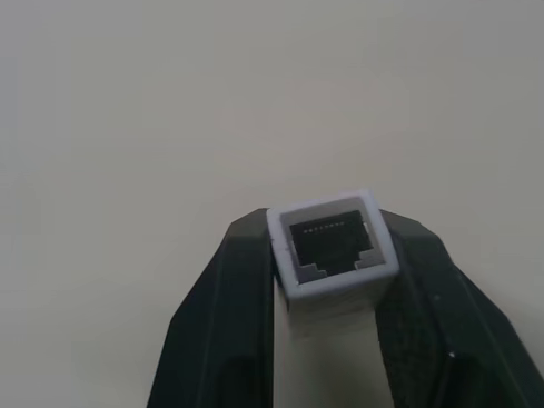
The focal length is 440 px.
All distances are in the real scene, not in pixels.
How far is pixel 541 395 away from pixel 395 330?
24mm

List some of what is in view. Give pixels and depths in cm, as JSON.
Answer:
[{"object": "white coupler", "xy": [332, 251], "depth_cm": 7.8}]

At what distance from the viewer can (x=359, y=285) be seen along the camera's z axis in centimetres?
7.4

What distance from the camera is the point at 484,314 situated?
0.063m

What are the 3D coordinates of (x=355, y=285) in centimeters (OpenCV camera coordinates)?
(1.4, 1.4, 7.4)

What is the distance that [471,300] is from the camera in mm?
64

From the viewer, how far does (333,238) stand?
3.13 inches

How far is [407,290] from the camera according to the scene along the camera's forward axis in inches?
2.70

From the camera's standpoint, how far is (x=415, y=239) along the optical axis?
76mm

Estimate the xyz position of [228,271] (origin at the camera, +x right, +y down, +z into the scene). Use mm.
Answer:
(-7, 11, 70)

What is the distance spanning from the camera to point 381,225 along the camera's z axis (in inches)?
3.09

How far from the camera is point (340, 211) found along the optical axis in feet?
0.269
